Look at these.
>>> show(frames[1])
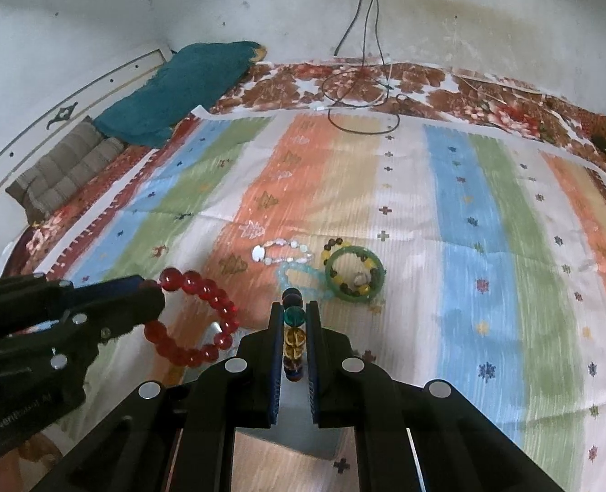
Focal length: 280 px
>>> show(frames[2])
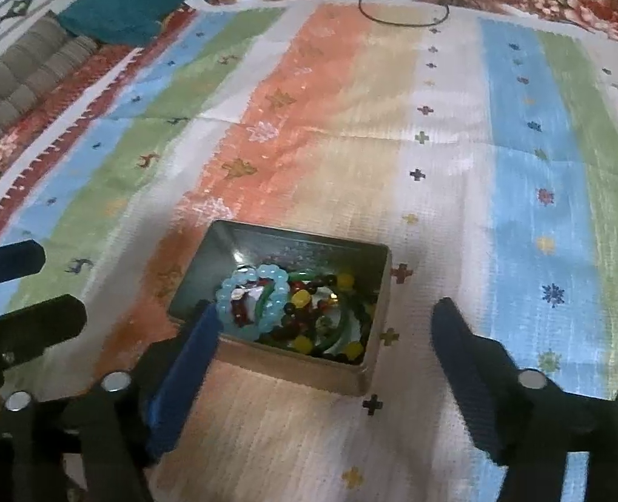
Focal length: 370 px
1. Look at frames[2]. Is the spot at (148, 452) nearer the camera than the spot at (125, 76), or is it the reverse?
The spot at (148, 452)
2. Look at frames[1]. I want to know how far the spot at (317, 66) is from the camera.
83.4 centimetres
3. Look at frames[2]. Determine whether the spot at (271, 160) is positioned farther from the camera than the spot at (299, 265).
Yes
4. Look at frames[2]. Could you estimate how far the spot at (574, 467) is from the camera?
18.5 centimetres
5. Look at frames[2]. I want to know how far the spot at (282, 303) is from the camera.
27.8 centimetres
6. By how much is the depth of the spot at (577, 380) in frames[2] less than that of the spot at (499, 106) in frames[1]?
38.0 centimetres
